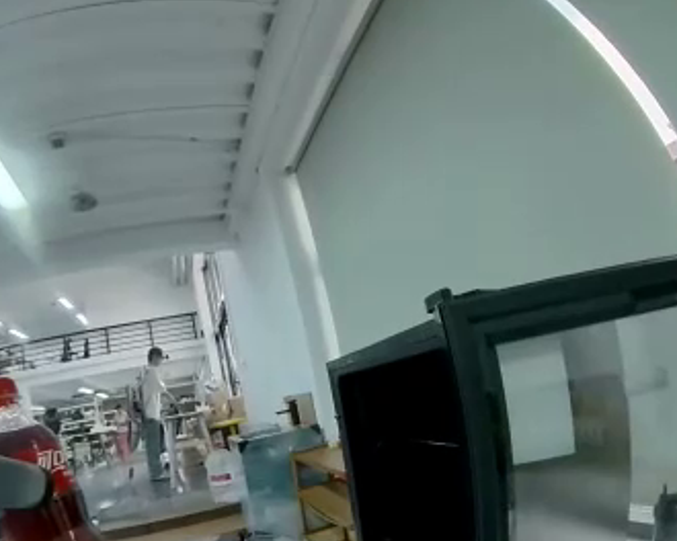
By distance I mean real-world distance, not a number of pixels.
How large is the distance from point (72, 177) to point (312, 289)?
2104mm

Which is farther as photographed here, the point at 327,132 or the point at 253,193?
the point at 253,193

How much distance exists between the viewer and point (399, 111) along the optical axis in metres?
1.485

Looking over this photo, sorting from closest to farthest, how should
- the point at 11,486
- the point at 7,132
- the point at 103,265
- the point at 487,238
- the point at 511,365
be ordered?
the point at 11,486
the point at 511,365
the point at 487,238
the point at 7,132
the point at 103,265

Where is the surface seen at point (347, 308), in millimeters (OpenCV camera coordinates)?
(60, 226, 1930)

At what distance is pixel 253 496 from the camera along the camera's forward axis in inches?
54.12

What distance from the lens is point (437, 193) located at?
133.4cm

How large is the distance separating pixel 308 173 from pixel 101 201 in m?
1.834

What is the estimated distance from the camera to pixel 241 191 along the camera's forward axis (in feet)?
9.197

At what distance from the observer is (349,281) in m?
1.912

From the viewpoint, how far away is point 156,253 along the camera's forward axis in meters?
2.906

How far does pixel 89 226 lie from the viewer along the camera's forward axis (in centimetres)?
250.2

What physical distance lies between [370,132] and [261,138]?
3.176 ft

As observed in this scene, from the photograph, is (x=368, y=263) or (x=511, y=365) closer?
(x=511, y=365)

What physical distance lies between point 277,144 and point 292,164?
207mm

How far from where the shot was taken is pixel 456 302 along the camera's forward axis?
27.5 cm

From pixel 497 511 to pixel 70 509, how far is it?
33.1 centimetres

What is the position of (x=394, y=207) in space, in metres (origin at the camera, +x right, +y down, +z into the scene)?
(0.265, -0.295, 1.556)

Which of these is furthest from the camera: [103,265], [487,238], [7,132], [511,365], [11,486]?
[103,265]

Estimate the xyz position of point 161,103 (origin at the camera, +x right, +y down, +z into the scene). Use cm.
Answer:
(-108.7, -121.2, 188.8)

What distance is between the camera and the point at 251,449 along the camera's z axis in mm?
1476

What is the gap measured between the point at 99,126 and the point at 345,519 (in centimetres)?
279.0

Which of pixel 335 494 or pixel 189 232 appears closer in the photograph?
pixel 335 494
